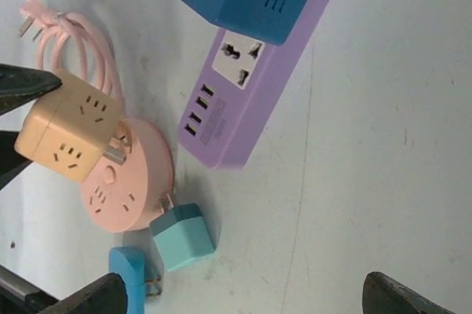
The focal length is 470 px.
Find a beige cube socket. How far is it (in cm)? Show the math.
Location: (73, 117)
Edges: (46, 167), (93, 86)
Apparent size = √((93 − 46)² + (167 − 86)²) = 94 px
Physical size ≈ 7.1 cm
Depth = focal length × physical size ÷ apparent size = 470 × 7.1 ÷ 94 = 35.5 cm
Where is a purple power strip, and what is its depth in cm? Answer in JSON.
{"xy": [226, 113], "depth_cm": 31.8}
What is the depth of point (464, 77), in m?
0.252
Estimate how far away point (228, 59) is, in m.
0.310
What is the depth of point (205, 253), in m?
0.368
